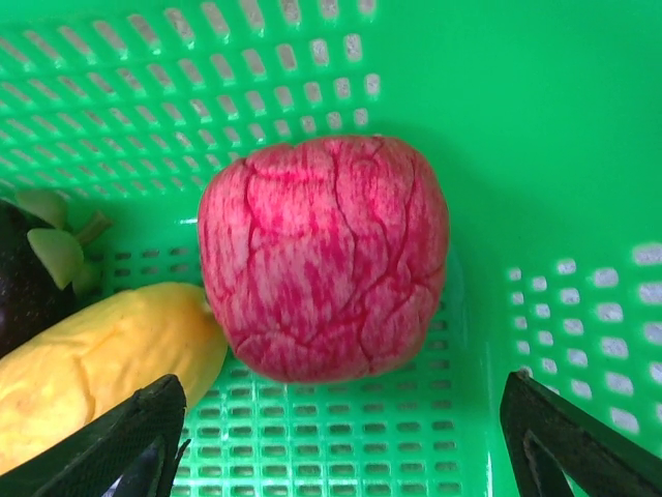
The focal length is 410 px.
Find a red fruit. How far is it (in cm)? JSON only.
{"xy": [325, 232], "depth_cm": 8.9}
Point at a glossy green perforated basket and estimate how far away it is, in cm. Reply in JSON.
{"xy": [226, 83], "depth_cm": 9.7}
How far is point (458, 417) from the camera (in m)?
0.136
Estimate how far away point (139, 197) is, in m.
0.146
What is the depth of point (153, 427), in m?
0.080
